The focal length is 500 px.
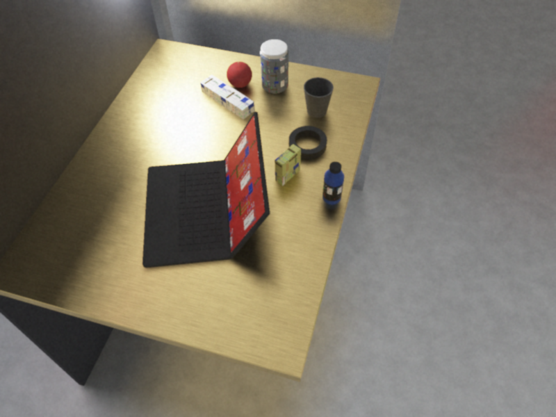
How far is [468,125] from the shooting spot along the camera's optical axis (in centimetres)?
258.6

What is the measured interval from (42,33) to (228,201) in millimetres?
609

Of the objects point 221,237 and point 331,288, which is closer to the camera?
point 221,237

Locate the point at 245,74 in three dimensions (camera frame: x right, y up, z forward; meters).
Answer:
(-0.101, 0.421, 1.570)

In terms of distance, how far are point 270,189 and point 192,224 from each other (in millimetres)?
234

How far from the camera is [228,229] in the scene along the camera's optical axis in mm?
1285

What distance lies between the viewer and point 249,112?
1.540 meters

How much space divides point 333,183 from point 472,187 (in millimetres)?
1325

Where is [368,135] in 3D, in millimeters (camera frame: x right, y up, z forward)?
(371, 300, 2053)

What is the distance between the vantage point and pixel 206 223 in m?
1.295

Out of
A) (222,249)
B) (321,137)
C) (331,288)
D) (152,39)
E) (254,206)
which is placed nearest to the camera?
(254,206)

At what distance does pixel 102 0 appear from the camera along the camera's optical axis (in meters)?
1.421

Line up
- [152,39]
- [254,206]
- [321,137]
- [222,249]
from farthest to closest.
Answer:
1. [152,39]
2. [321,137]
3. [222,249]
4. [254,206]

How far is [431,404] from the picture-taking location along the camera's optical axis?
177.5 cm

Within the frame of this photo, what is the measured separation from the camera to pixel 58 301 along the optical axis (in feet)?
3.885

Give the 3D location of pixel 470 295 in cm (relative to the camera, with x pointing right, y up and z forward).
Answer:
(77.7, -35.1, 202.2)

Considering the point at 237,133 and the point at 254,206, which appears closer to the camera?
the point at 254,206

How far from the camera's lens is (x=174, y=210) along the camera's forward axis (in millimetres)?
1323

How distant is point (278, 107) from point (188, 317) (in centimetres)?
73.1

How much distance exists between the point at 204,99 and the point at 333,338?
100.9 cm

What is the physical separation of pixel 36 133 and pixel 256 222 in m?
0.622

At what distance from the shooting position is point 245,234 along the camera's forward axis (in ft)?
3.867

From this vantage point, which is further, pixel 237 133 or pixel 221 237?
pixel 237 133
